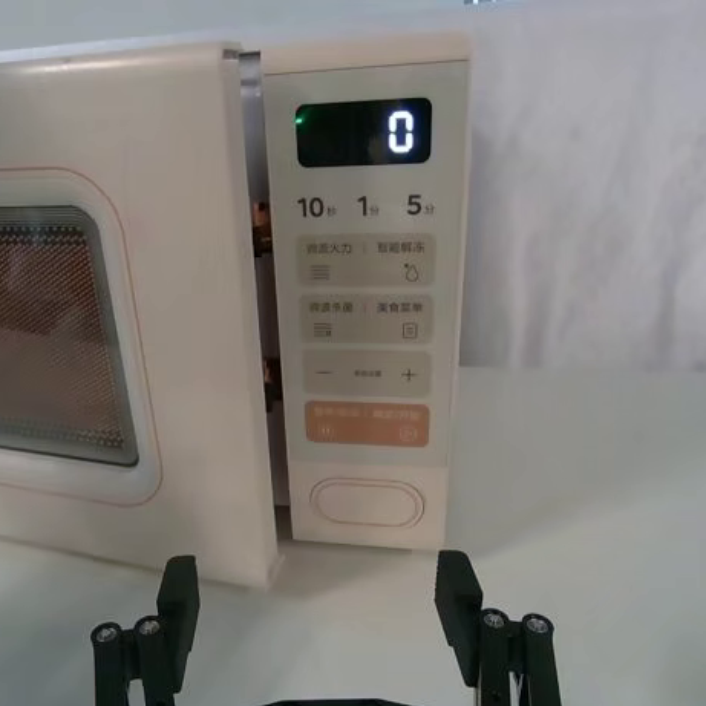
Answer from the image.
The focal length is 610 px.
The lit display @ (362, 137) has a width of 0.02 m.
